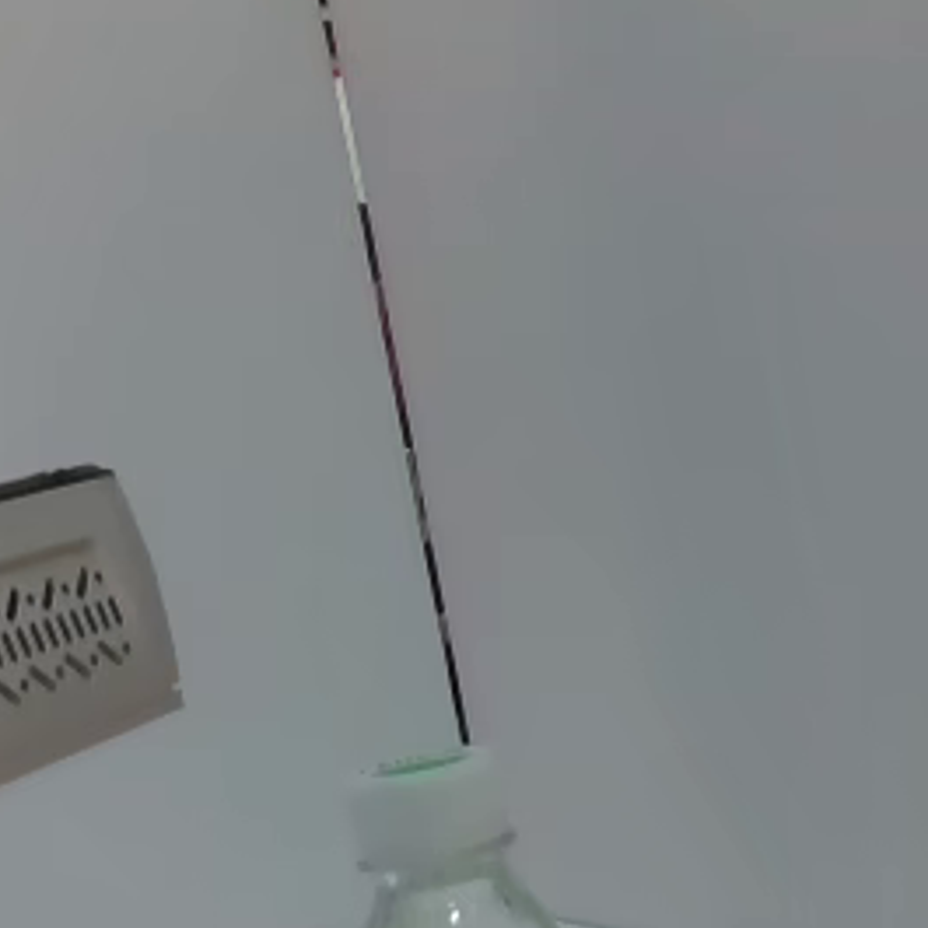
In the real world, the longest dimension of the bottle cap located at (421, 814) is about 3 centimeters.
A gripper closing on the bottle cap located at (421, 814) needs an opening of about 2 centimeters.
